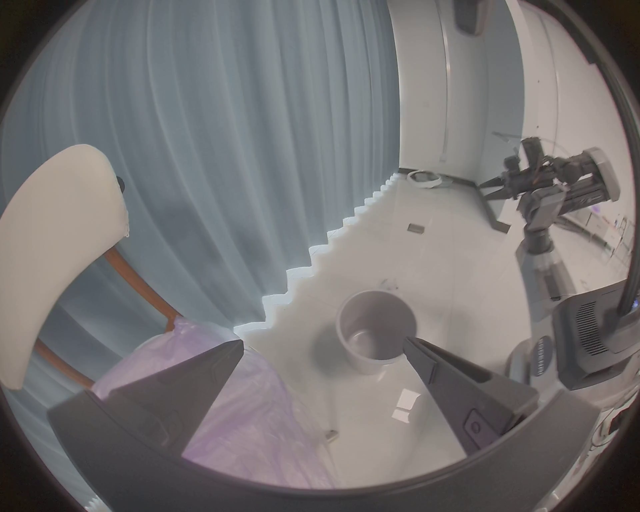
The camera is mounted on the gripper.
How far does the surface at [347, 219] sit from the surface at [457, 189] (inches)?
Roughly 60.9 inches.
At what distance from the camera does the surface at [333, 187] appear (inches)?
Roughly 38.9 inches.
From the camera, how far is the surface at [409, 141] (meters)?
Roughly 1.855 meters.
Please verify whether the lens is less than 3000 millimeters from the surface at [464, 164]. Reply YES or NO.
YES.
